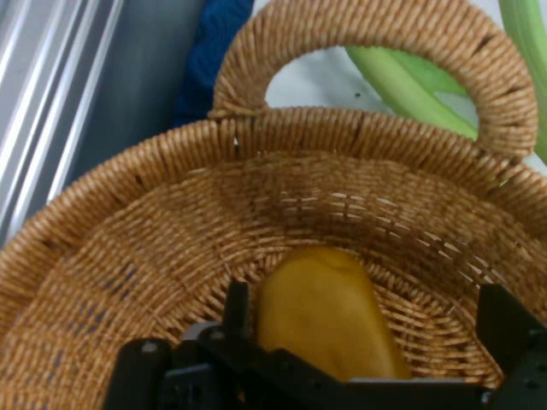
what depth is the potato @ 329,311 at
(in centimetres)

Close to 20.2 centimeters.

what depth is pixel 520,114 at
(in centimetres)

Close to 15.9 centimeters.

what depth is pixel 489,49 at
(in centimetres)

Close to 15.0 centimeters.

what depth is pixel 275,121 at
(in centimetres)

Close to 19.1 centimeters.

what depth is pixel 241,245 at
(in centimetres)

Close to 24.2 centimeters.

what depth is pixel 274,32 at
(in centimetres)

Close to 16.1 centimeters.

